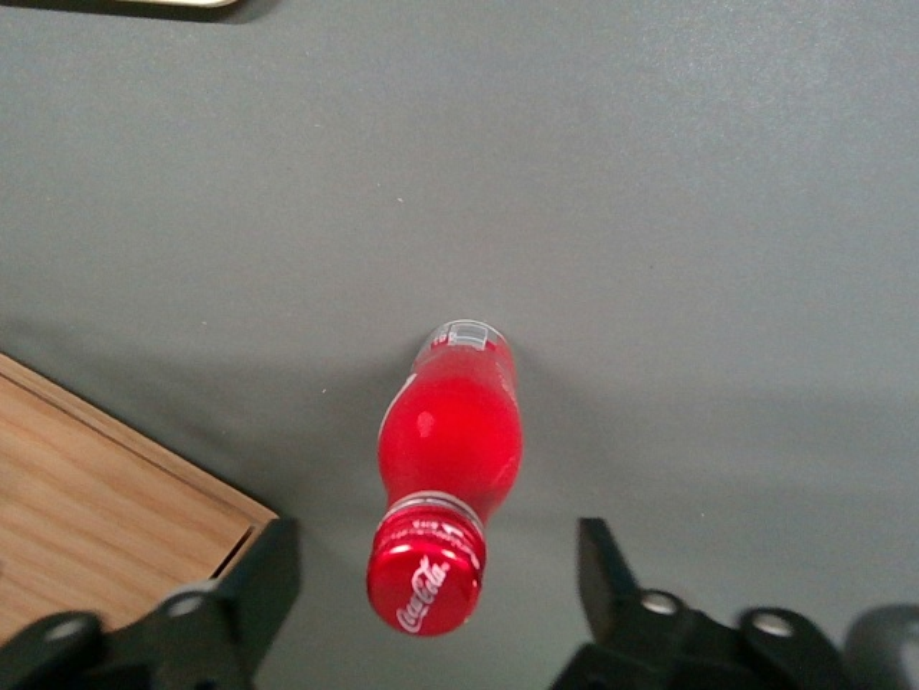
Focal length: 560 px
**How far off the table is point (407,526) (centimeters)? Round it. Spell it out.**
Seventeen centimetres

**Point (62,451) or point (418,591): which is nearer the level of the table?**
Point (62,451)

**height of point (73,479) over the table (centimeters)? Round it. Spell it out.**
Six centimetres

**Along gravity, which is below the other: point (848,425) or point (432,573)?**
Point (848,425)

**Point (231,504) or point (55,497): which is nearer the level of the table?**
Point (231,504)

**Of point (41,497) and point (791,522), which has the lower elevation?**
Point (791,522)

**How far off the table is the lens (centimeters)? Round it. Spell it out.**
Twenty-nine centimetres

